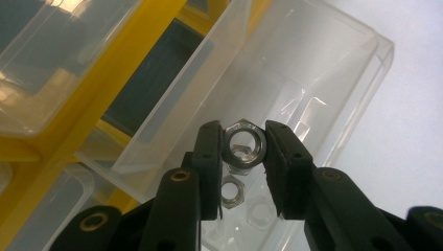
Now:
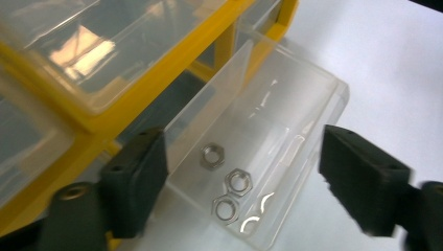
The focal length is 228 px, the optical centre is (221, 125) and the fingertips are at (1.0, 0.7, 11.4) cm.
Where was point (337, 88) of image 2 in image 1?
[379, 48]
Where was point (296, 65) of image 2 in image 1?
[314, 10]
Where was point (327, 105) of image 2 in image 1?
[363, 72]
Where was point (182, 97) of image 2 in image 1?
[174, 57]
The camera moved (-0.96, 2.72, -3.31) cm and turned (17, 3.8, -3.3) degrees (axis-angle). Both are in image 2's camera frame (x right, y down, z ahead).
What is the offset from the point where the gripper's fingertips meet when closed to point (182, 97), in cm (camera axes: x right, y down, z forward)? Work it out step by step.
Match in image 1: (174, 57)
Lens distortion: small
With the camera's turn undone = (174, 57) rotated by (-17, -3.8, 3.3) degrees = (162, 123)
Disparity in y = 123 - 97 = 26 px
Pixels from centre = 123 - 125 = -2 px
Depth = (focal length · move down - pixels from centre · move ahead) / disparity = (228 · 2.72 - (-2) · (-3.31)) / 26 = (620.16 - 6.62) / 26 = 613.54 / 26 = 23.6 cm
Right of the camera = (x - centre x) · depth / focal length = (182 - 221) · 23.6 / 228 = -4.0 cm
Down from the camera = (y - centre y) · depth / focal length = (97 - 125) · 23.6 / 228 = -2.9 cm
From the fingertips = (right, down, depth) - fingertips = (-4.0, -2.9, 23.6) - (1.0, 0.7, 11.4) = (-5.0, -3.6, 12.2) cm
Between the fingers? no
